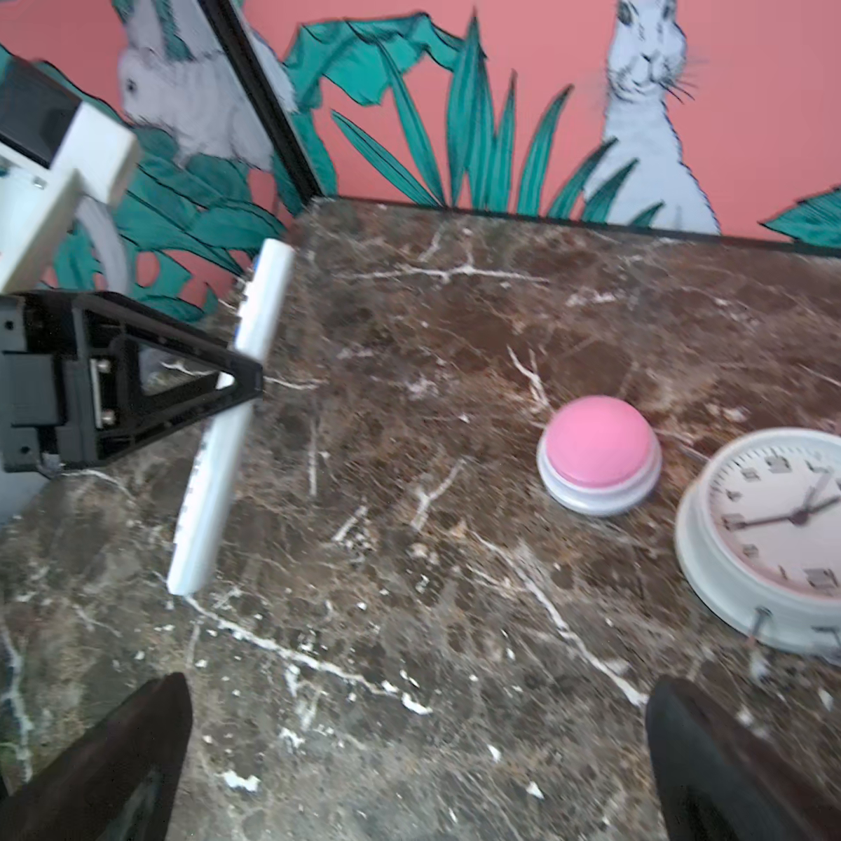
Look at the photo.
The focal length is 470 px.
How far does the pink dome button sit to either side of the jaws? Just about 0.134 metres right.
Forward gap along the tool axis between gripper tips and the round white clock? 0.144 metres.
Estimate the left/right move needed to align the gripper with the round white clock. From here, 0.215 metres right.
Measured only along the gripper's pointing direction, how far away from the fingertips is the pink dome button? Still 0.230 metres.
